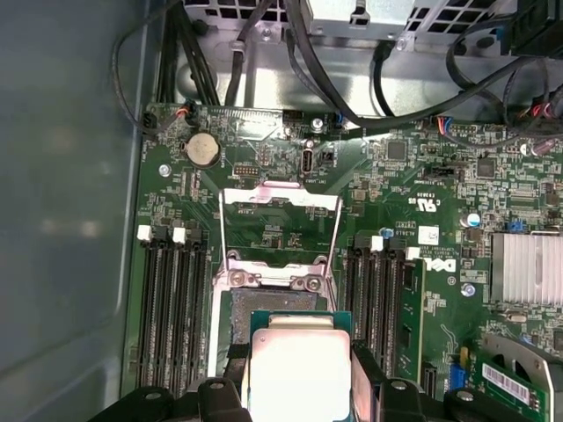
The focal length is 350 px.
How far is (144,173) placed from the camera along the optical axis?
220 mm

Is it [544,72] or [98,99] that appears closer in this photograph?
[98,99]

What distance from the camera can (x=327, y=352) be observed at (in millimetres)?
143

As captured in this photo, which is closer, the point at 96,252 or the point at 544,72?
the point at 96,252

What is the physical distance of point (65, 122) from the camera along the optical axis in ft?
0.480

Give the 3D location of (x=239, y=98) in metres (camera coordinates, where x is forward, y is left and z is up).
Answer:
(0.240, 0.027, 0.080)

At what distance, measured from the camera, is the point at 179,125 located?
22.3 centimetres

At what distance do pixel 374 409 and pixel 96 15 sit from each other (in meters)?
0.202

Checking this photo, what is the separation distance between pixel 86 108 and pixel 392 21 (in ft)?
0.464

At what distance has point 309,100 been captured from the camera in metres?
0.238

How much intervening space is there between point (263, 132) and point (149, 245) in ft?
0.326

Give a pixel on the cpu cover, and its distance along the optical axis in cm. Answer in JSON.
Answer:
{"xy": [281, 194], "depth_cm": 21.9}

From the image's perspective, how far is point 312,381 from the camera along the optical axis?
0.140 meters

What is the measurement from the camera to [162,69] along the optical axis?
238 millimetres

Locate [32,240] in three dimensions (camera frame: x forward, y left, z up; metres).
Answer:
(0.131, 0.094, -0.010)

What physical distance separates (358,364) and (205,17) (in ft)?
0.754

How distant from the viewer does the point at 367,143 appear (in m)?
0.223

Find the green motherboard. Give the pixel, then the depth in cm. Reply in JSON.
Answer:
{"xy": [167, 201], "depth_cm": 21.9}

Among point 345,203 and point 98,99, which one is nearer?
point 98,99
